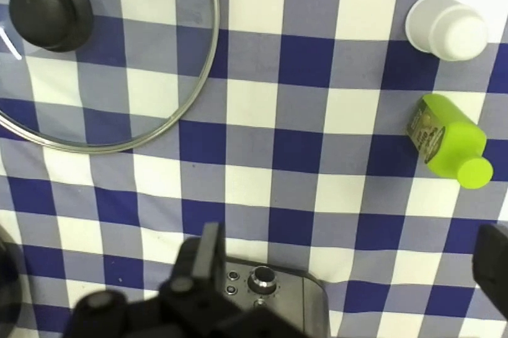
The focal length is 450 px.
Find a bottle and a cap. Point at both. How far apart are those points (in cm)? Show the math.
Bottle: pixel (448, 136), depth ~ 31.7 cm
Cap: pixel (475, 172), depth ~ 29.4 cm
Gap in the image plane ~ 2.7 cm
Depth gap = 31.7 - 29.4 = 2.3 cm
Total distance = sqrt(gap in the image plane**2 + depth gap**2) = sqrt(2.7**2 + 2.3**2) = 3.5 cm
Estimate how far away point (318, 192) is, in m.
0.442
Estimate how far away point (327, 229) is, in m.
0.461
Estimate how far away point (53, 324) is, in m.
0.546
